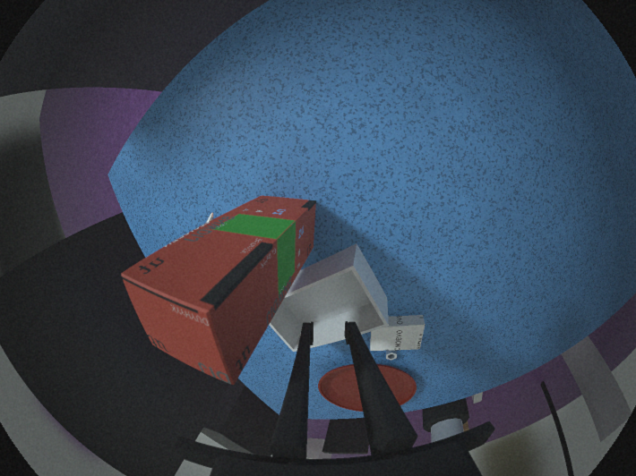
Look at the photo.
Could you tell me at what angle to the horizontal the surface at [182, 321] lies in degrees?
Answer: 0°
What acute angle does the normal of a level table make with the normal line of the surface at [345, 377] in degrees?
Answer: 0°
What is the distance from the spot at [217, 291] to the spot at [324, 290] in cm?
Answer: 15.8 cm
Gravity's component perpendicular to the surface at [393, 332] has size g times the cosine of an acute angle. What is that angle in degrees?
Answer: 0°
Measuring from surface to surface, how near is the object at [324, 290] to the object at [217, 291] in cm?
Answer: 1.5 cm
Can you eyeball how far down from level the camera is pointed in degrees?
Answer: 65°
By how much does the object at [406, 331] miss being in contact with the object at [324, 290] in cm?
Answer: 1.6 cm
